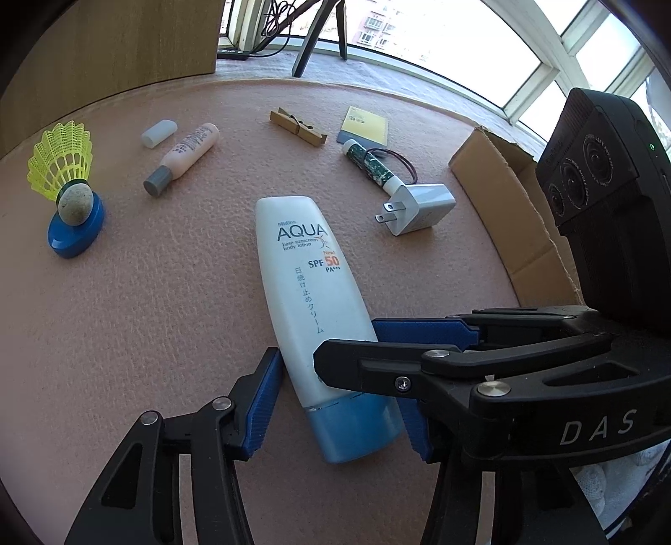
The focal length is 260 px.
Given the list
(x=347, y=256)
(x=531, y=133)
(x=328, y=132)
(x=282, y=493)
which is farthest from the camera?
(x=531, y=133)

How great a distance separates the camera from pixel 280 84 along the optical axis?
239 millimetres

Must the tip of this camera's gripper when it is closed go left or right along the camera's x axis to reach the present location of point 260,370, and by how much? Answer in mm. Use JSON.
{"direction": "left", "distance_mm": 31}

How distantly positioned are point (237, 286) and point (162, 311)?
4.5 cm

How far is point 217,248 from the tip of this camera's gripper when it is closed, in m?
0.090

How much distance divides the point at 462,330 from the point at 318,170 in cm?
15.5

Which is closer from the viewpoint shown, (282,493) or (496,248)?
(282,493)

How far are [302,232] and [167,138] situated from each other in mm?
164

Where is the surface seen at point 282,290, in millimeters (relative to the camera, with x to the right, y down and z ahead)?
(-25, 2, 116)

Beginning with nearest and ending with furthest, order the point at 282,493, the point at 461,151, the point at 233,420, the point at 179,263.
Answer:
the point at 233,420, the point at 282,493, the point at 179,263, the point at 461,151

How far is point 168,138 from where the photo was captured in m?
0.159

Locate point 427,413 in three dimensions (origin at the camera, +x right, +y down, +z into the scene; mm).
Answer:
(26, 37, 65)

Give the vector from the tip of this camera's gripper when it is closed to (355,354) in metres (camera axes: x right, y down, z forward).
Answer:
(0.006, -0.011, -0.043)

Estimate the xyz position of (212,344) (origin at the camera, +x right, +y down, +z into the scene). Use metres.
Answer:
(-0.063, 0.029, 0.118)

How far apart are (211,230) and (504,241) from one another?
252 millimetres

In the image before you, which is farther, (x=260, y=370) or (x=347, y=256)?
(x=347, y=256)

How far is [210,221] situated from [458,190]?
0.806ft

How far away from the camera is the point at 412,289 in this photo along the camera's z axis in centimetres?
17.0

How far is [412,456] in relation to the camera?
0.123 m

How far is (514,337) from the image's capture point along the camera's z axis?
0.104 m

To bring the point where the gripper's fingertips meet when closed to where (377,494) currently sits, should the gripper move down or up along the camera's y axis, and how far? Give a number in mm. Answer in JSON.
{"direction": "down", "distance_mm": 81}

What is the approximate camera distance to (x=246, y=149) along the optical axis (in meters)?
0.177

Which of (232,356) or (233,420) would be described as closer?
(233,420)

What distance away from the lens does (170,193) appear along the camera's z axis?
141mm

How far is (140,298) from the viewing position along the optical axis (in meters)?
0.112

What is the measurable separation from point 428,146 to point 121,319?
0.342m

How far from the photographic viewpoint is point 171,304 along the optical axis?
117mm
